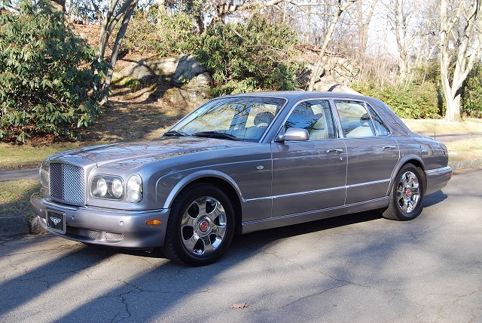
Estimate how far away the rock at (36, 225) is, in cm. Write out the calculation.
Opposite edges: (29, 231), (46, 231)
Real size ≈ 20.0 cm
Size in pixels = 46 − 29 = 17 px
Focal length ≈ 560 px
Distance from the camera = focal length × real size ÷ size in pixels = 560 × 20.0 ÷ 17 = 658.8 cm
